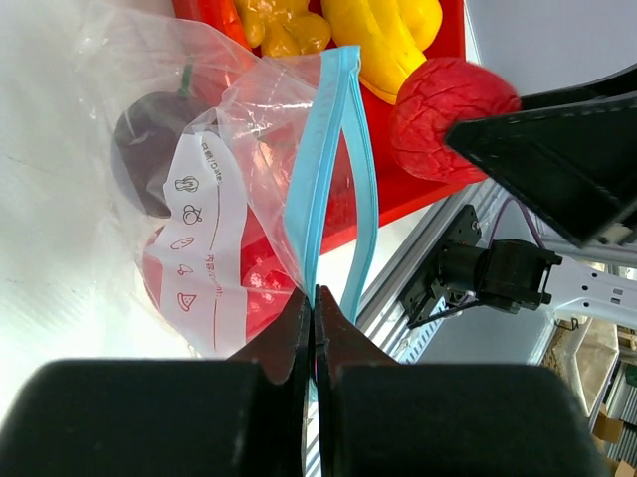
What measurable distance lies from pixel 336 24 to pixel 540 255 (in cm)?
34.1

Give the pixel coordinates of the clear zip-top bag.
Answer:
(214, 188)

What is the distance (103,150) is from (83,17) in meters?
0.09

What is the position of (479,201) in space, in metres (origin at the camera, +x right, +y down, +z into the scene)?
(0.257, -0.066, 0.625)

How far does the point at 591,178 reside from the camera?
0.17 m

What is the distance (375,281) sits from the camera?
1.607 ft

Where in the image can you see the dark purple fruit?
[148,150]

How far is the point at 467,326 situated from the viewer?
66.0cm

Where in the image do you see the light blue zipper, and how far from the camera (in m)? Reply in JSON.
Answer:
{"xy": [323, 150], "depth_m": 0.122}

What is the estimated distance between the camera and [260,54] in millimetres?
325

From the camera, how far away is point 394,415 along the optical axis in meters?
0.03

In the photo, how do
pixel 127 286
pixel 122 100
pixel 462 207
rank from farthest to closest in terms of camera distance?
1. pixel 462 207
2. pixel 127 286
3. pixel 122 100

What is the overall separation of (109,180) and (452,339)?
0.55 m

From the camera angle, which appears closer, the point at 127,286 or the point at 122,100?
the point at 122,100

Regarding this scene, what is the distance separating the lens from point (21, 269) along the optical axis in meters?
0.25

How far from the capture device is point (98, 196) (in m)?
0.27

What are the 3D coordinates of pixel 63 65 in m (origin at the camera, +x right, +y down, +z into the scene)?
(-0.167, -0.115, 0.249)

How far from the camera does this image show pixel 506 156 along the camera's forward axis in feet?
0.59

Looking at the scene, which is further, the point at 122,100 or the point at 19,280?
the point at 122,100

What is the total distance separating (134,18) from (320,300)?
0.866 ft
